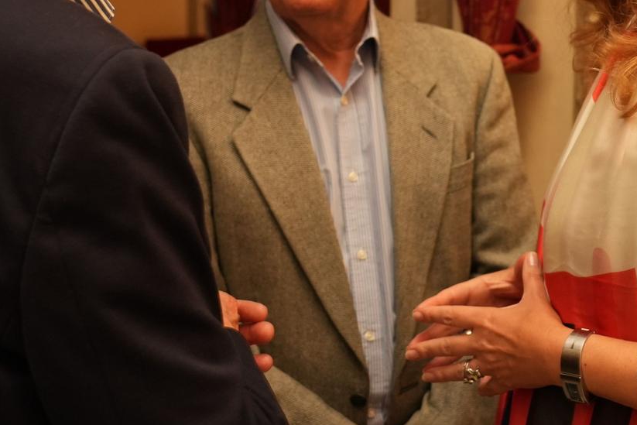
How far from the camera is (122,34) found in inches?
38.2

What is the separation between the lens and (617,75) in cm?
130

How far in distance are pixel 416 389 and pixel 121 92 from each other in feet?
3.57

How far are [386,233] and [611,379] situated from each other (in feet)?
2.03

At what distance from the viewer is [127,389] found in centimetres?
99

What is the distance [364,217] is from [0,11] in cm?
98

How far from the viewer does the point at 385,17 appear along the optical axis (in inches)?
78.8

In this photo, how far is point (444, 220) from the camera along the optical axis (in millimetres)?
1879

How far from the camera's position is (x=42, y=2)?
0.98 metres

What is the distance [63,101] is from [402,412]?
1108 mm

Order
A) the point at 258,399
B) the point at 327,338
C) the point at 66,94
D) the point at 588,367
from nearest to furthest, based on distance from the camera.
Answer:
the point at 66,94 < the point at 258,399 < the point at 588,367 < the point at 327,338

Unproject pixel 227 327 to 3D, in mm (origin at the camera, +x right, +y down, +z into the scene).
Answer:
(-95, 120, 1204)

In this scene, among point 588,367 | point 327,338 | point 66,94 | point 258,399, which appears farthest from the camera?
point 327,338

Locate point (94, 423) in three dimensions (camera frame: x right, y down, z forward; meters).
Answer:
(-0.19, 0.18, 0.99)

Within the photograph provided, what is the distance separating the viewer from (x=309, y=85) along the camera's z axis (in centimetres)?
189

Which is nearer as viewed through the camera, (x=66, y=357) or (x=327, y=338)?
(x=66, y=357)

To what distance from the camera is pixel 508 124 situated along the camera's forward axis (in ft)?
6.49

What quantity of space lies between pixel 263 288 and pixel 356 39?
459 millimetres

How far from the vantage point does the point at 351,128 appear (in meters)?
1.88

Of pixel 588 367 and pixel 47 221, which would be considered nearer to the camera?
pixel 47 221

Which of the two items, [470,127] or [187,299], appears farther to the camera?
[470,127]

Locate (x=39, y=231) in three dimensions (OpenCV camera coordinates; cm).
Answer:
(-23, 1, 94)

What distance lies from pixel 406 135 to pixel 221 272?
38 centimetres
